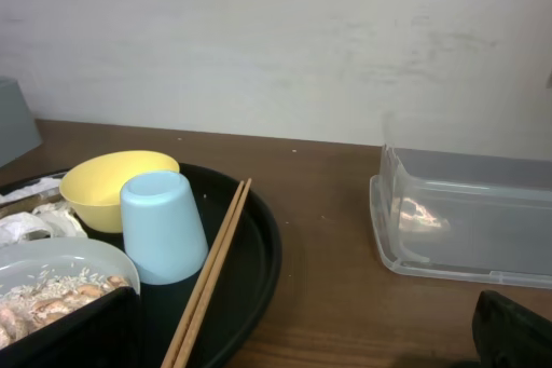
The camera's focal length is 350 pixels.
Q: To put the blue cup at the image centre by sliding the object itself, should it move left or right?
A: right
Q: If I add a logo on one half, which half keeps it off the blue cup, left or right?
A: right
